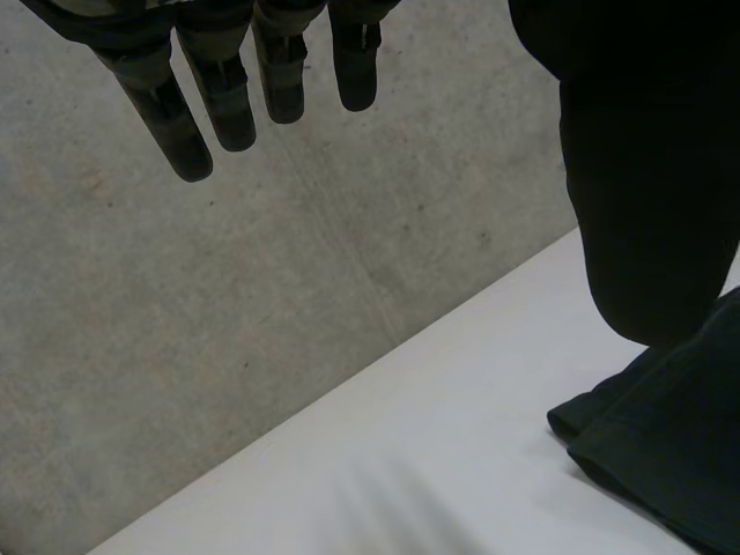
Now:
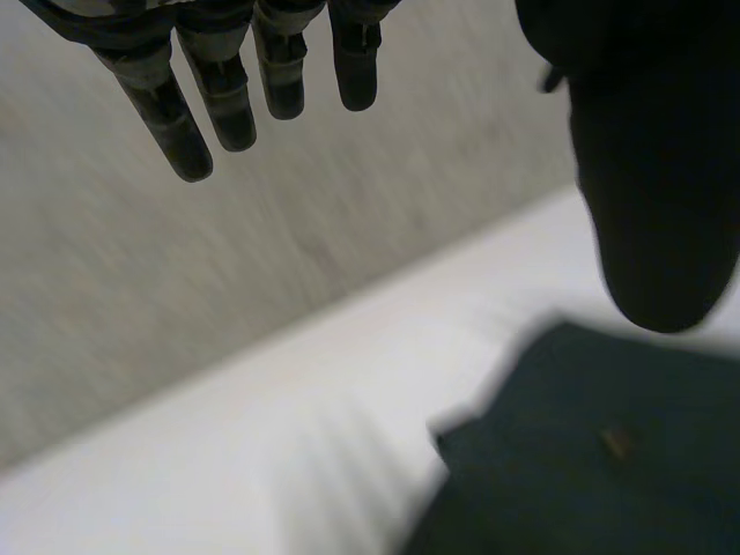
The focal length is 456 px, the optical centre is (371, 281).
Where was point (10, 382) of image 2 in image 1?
[109, 446]
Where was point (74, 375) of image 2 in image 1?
[168, 434]
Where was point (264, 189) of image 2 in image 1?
[333, 226]
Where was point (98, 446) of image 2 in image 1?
[198, 506]
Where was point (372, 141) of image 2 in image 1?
[431, 168]
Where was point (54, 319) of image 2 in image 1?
[147, 378]
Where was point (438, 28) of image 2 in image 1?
[478, 55]
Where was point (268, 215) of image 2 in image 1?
[340, 252]
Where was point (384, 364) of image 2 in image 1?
[490, 378]
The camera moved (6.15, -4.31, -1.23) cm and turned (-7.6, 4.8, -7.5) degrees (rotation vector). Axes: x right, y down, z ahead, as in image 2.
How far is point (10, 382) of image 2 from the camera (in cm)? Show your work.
In image 1: (109, 446)
Lens distortion: small
Corrected for the turn = (109, 446) rotated by (7.6, -4.8, 7.5) degrees = (50, 349)
Parallax in x = 50 − 10 = 40 px
Pixels from centre = 50 − 371 = -321 px
Depth = (focal length × move right − pixels from centre × move ahead) ÷ parallax = (456 × 6.15 − (-321) × (-1.23)) ÷ 40 = (2804.4 − 394.83) ÷ 40 = 2409.57 ÷ 40 = 60.2 cm
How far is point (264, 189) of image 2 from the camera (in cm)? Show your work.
In image 1: (333, 226)
Lens distortion: small
Corrected for the turn = (333, 226) rotated by (7.6, -4.8, 7.5) degrees = (305, 155)
Parallax in x = 305 − 264 = 41 px
Pixels from centre = 305 − 371 = -66 px
Depth = (focal length × move right − pixels from centre × move ahead) ÷ parallax = (456 × 6.15 − (-66) × (-1.23)) ÷ 41 = (2804.4 − 81.18) ÷ 41 = 2723.22 ÷ 41 = 66.4 cm
